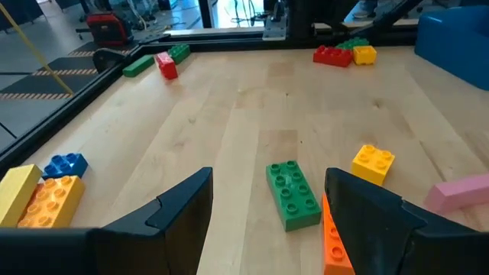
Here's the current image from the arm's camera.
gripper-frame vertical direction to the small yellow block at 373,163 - down
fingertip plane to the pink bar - 0.081m
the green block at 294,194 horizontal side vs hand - right
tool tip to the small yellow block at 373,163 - 0.173m
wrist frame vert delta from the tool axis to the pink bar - down 0.055m
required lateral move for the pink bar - right
